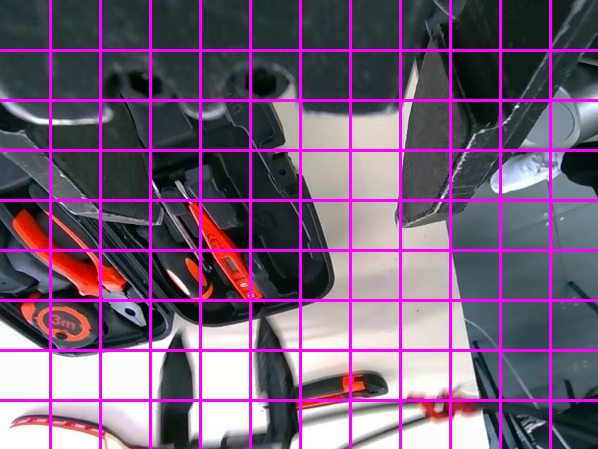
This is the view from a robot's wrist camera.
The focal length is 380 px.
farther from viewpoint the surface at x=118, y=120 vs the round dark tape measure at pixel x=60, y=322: The round dark tape measure at pixel x=60, y=322
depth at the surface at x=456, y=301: 13.9 inches
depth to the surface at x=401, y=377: 16.6 inches
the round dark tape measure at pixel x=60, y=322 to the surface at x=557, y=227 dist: 54.6 inches
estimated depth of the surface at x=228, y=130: 9.1 inches
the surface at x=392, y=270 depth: 12.8 inches
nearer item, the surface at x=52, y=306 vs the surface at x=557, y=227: The surface at x=52, y=306
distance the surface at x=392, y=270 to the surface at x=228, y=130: 7.1 inches
